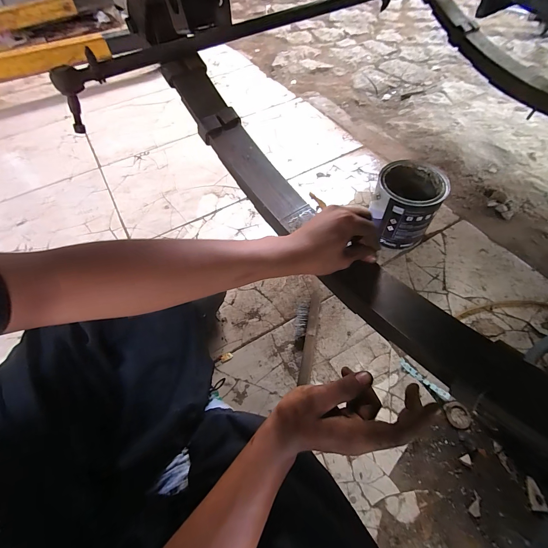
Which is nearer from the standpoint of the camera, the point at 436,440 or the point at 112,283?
the point at 112,283

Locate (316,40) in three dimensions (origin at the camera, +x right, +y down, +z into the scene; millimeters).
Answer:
(196, -1070, 1299)

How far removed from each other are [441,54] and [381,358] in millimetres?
1318

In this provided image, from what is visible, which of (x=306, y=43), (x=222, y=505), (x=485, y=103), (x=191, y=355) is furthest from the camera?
(x=306, y=43)

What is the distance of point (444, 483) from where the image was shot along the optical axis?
0.45 metres

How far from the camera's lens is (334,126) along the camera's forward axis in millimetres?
968

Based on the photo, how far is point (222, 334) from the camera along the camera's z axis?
60.5 cm

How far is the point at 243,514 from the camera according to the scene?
0.27 m

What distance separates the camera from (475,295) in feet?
1.97

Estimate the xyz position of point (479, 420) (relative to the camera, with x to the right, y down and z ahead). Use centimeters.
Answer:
(36.5, 25.9, 48.9)

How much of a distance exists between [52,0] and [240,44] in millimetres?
813

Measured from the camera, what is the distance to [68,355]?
398 millimetres

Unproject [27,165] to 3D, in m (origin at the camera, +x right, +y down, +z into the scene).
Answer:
(-0.784, -0.346, 0.918)

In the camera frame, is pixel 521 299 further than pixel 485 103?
No

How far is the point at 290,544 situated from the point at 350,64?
4.898 ft

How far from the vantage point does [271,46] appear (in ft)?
4.36

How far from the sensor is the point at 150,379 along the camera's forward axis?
0.42 metres

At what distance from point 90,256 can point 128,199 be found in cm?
62.8

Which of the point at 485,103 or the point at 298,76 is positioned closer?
the point at 485,103

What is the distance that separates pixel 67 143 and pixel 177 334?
3.025 feet

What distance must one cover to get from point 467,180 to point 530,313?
40.5 centimetres

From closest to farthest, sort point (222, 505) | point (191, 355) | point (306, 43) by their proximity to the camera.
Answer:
point (222, 505), point (191, 355), point (306, 43)

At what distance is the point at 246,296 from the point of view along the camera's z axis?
2.151 ft
